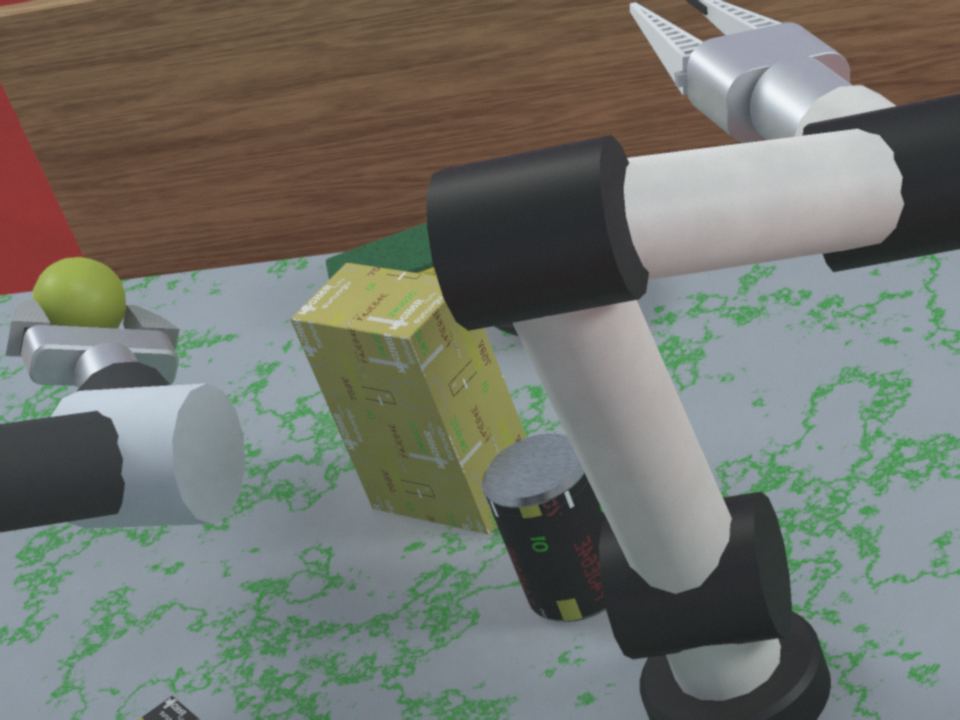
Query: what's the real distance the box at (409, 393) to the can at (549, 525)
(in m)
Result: 0.16
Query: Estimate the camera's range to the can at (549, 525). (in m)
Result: 1.85
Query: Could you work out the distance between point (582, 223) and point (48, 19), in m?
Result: 1.18
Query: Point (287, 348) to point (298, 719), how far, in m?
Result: 0.46
